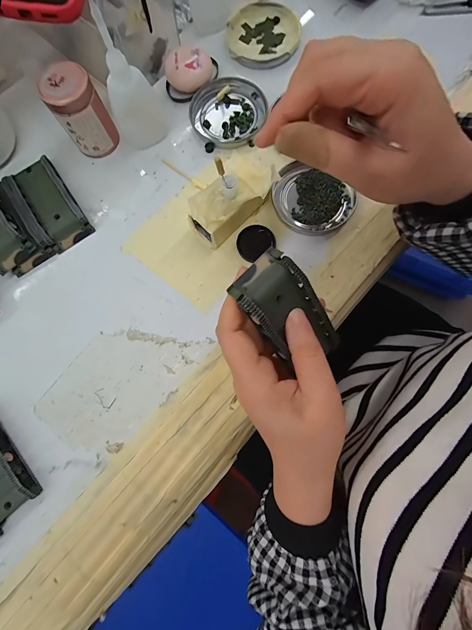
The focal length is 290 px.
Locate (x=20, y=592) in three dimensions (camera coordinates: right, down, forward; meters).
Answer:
(-0.169, 0.219, 0.231)

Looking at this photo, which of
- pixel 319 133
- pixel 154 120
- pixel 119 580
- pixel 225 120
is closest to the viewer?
pixel 319 133

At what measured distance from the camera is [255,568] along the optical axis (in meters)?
0.227

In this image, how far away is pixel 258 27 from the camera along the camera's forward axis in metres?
0.332

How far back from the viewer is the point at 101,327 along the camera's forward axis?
0.274 meters

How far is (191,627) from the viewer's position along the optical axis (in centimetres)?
59.4

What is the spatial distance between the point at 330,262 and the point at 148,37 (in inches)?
11.40

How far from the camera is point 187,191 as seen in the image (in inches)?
11.66

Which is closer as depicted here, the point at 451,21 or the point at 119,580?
the point at 119,580

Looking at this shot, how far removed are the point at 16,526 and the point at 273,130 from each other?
0.353m

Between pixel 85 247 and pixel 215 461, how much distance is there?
234 millimetres

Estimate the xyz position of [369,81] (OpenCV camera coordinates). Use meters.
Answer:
(0.065, -0.114, 0.143)

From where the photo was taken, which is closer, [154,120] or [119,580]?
[119,580]

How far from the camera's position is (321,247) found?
0.916 feet

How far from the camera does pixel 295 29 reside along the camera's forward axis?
0.320 metres

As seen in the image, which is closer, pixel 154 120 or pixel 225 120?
pixel 154 120

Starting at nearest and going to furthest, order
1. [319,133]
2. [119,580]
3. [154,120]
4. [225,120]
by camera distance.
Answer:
[319,133], [119,580], [154,120], [225,120]

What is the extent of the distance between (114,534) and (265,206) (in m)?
0.309

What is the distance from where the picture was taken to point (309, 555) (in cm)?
20.5

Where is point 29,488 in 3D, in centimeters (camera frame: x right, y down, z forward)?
(-16.9, 14.1, 24.0)

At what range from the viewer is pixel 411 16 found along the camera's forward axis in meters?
0.333

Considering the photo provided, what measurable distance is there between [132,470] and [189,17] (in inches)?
18.78

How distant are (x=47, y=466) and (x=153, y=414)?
102mm
